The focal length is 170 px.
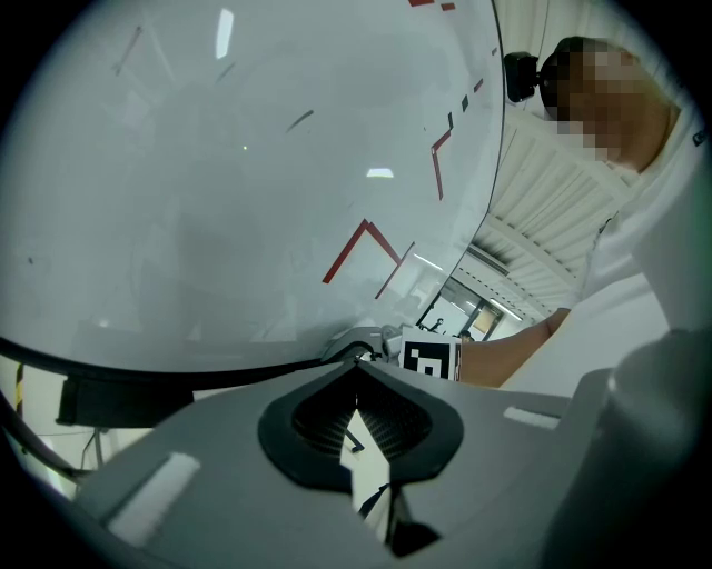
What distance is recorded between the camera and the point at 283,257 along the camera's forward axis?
129 millimetres

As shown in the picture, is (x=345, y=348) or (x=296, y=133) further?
(x=345, y=348)

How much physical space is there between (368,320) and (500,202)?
2.710 m

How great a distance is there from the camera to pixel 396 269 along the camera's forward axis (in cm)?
29.6

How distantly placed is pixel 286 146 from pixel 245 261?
0.083 metres

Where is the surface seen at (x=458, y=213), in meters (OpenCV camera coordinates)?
(0.279, -0.188, 0.397)

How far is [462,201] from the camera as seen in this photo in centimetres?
36.9

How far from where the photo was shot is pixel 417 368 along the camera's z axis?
16.6cm

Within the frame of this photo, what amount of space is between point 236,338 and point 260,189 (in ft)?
0.426

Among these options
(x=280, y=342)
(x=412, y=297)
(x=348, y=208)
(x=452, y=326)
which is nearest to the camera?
(x=348, y=208)

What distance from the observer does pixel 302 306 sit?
17.5 cm

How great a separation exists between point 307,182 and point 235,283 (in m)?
0.092

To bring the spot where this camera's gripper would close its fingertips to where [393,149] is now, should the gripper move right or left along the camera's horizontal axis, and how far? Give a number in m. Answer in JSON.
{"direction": "right", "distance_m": 0.029}

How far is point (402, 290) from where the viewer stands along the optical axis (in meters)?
0.382

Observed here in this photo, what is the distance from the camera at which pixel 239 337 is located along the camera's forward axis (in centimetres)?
13.6

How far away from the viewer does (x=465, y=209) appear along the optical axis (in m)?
0.425

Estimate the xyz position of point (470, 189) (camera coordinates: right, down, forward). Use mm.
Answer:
(308, -253, 369)

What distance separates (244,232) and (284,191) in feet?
0.126

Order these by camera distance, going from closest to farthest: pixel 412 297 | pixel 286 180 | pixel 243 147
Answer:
pixel 243 147 < pixel 286 180 < pixel 412 297

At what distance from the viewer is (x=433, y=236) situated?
1.121 feet

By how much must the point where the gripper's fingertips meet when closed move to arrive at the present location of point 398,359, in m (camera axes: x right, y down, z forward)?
(0.042, 0.038, 0.075)

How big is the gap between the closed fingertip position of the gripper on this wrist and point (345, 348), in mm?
146

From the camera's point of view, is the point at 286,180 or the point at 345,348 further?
the point at 345,348

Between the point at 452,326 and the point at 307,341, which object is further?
the point at 452,326

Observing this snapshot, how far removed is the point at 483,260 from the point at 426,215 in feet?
12.631

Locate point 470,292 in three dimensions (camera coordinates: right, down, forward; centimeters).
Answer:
(350.8, 31.3, 460.0)

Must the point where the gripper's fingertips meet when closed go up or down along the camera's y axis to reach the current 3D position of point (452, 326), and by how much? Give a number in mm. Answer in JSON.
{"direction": "down", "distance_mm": 1194}
